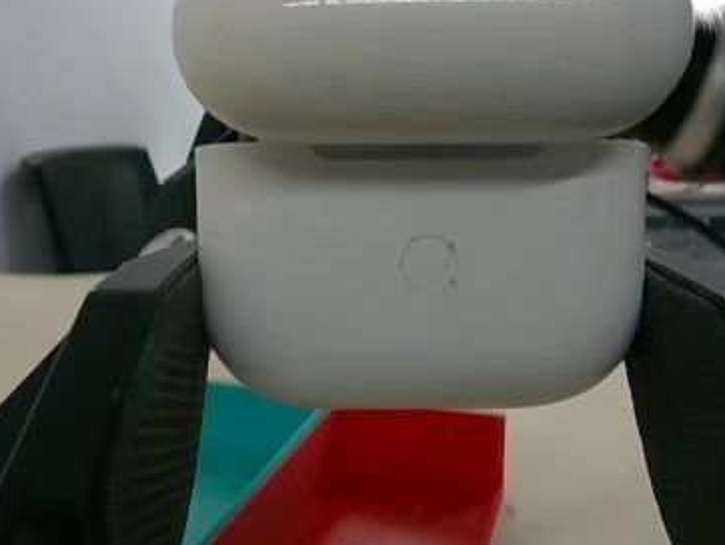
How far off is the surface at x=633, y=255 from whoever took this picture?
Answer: 8.8 centimetres
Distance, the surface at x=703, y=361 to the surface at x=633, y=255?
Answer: 1.6 centimetres
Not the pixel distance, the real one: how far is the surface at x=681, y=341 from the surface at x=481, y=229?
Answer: 2.4 centimetres
